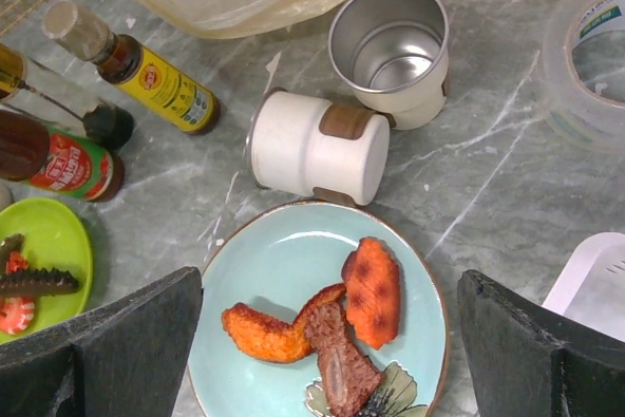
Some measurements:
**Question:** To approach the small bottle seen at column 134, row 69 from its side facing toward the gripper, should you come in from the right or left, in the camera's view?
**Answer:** Right

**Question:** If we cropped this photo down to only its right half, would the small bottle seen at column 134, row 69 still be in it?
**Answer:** No

